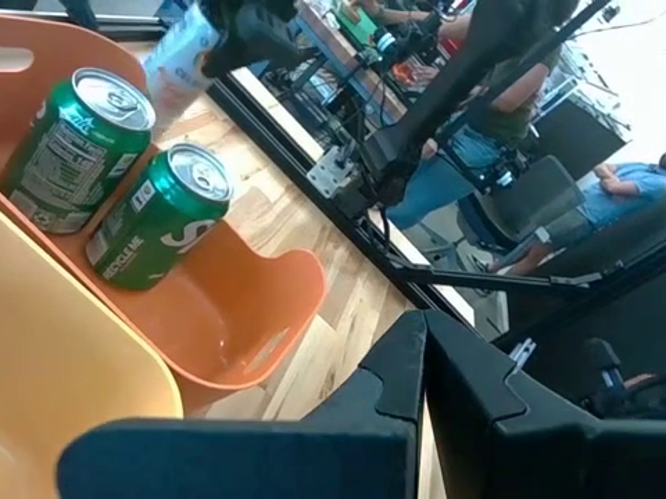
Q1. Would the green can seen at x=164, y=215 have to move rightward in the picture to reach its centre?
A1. yes

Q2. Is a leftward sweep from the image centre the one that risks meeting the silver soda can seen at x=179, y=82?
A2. yes

